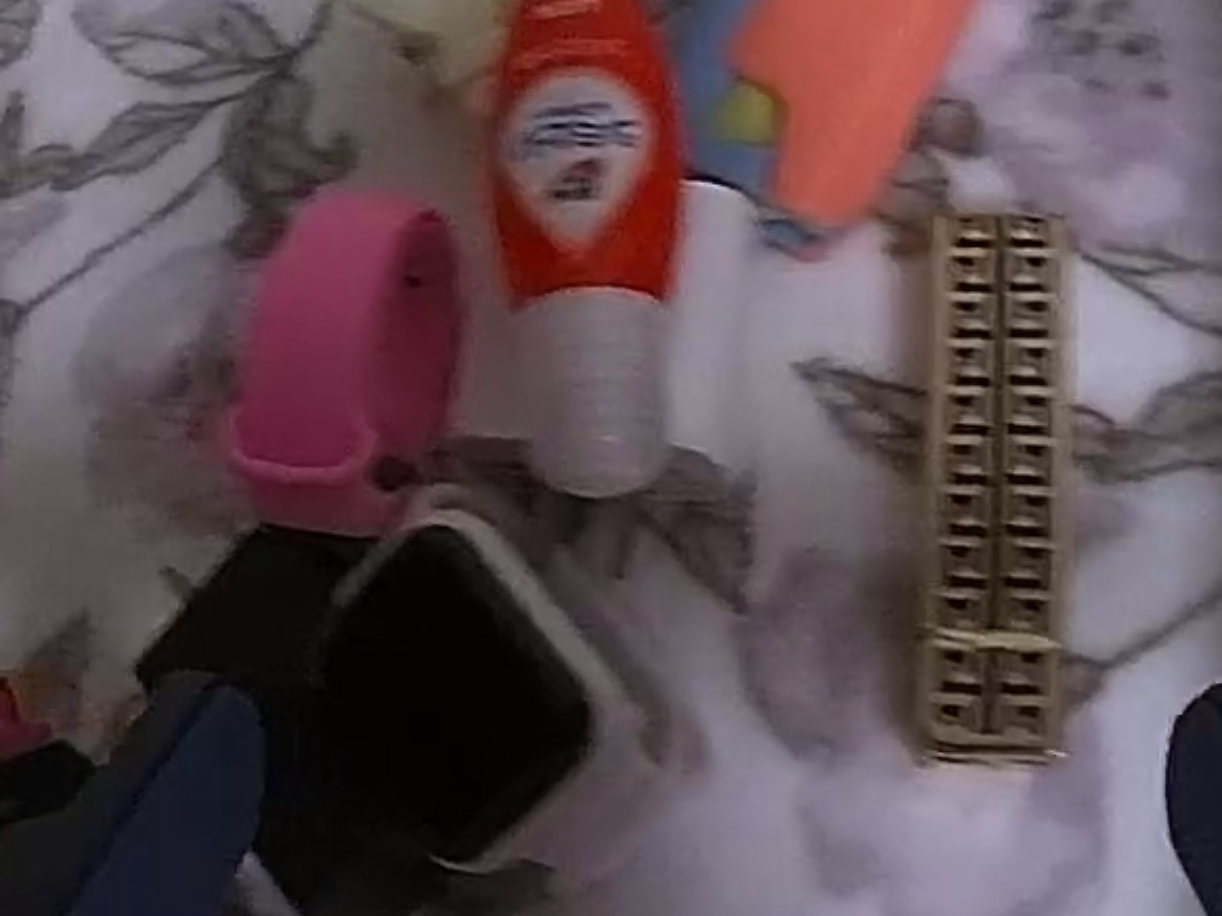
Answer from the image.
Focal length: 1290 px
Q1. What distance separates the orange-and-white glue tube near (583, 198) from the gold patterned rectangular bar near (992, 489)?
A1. 0.070m

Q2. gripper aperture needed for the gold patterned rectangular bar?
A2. 0.023m

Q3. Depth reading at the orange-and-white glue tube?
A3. 0.171m

